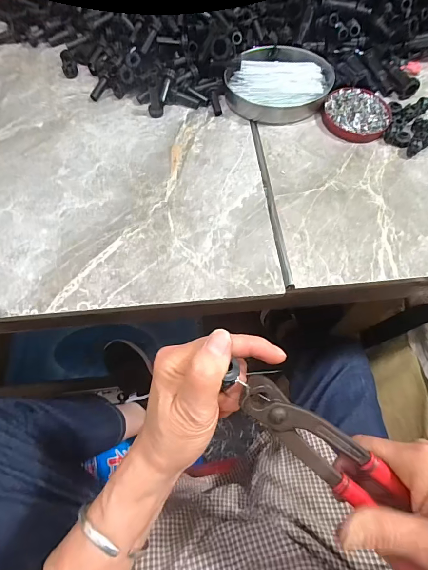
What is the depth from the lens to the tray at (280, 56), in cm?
43.5
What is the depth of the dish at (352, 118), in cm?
42.2
